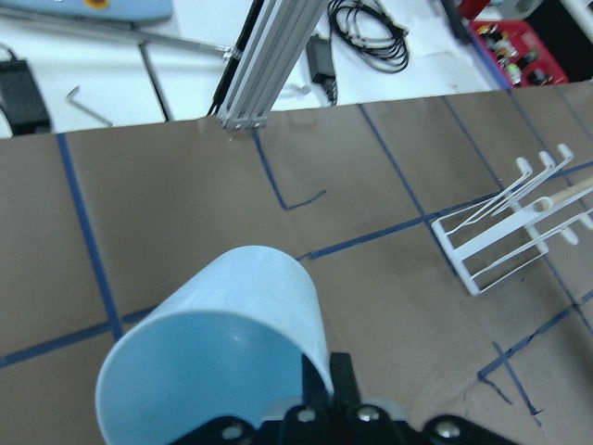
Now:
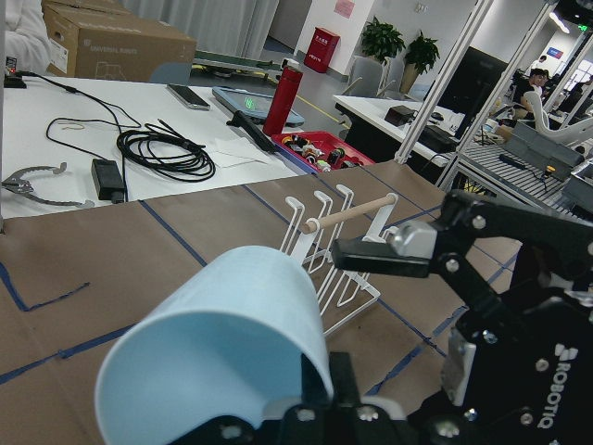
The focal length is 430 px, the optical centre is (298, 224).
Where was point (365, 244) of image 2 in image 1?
moved
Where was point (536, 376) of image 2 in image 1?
moved
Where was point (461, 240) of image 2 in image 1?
moved
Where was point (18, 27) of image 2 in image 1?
out of view
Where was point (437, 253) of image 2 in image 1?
moved
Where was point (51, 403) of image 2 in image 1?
hidden
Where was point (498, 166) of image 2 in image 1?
out of view
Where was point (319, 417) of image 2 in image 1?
on the gripper
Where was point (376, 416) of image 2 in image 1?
on the gripper
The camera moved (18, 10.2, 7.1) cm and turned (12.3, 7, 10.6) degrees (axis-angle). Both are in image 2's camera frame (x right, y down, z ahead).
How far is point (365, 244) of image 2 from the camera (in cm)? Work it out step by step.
Same point in image 1: it moved, so can't triangulate
Estimated depth ≈ 17.9 cm
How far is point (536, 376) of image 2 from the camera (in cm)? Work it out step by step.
Same point in image 1: it moved, so can't triangulate
Estimated depth ≈ 17.4 cm
